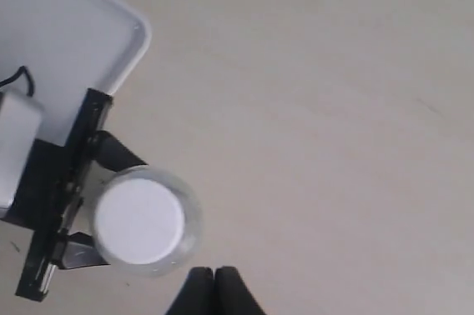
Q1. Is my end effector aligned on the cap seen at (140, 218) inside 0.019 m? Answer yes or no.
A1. No.

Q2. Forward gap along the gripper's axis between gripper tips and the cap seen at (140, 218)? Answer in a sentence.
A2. The approach-axis offset between the TCP and the cap seen at (140, 218) is 2.8 in.

